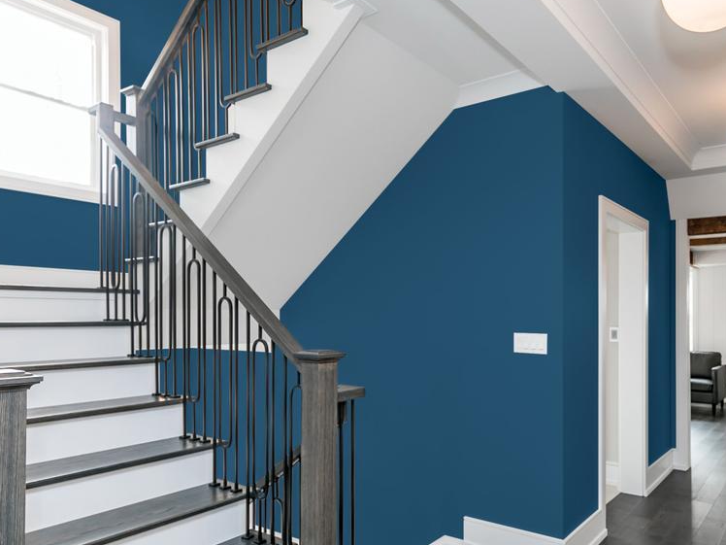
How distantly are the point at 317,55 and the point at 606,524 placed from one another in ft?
10.9

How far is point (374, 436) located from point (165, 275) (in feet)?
5.68

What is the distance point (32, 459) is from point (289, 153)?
1906 millimetres

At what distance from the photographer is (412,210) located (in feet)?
12.6

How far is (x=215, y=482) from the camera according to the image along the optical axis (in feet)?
9.01

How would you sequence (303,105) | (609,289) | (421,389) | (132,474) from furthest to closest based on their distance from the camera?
(609,289)
(421,389)
(303,105)
(132,474)

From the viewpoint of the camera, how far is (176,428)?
296cm

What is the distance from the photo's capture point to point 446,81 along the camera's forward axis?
11.4 ft

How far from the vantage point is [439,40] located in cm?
304

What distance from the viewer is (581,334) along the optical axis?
3.26 metres

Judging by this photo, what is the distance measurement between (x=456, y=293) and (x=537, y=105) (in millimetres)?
1211

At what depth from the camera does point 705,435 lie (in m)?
6.22

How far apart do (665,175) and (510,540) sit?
3.49m

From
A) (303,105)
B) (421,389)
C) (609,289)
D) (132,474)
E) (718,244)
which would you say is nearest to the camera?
(132,474)

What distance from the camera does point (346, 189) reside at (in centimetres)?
385

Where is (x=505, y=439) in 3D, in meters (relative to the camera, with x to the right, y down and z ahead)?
(0.84, 0.99, 3.24)

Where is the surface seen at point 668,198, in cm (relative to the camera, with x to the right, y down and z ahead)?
(282, -69, 498)

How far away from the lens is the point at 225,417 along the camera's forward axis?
502cm

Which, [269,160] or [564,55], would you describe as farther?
[269,160]

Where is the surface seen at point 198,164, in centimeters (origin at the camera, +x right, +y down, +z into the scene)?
(-97, -64, 373)

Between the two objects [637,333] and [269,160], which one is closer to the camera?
[269,160]

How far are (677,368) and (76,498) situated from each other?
15.8 feet

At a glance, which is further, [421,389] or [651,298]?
[651,298]
